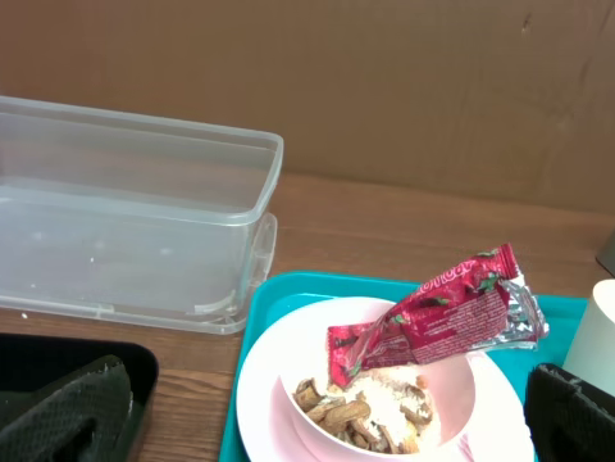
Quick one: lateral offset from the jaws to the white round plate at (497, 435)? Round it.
10 cm right
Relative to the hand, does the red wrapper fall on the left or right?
right
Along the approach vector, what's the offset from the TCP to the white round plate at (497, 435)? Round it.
10 cm
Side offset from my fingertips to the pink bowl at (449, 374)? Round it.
8 cm right
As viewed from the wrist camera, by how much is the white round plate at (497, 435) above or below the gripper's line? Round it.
15 cm down
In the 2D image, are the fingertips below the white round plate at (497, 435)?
no
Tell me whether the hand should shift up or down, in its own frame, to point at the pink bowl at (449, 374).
down
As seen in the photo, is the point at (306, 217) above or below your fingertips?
above
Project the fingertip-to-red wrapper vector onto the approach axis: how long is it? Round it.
12 cm
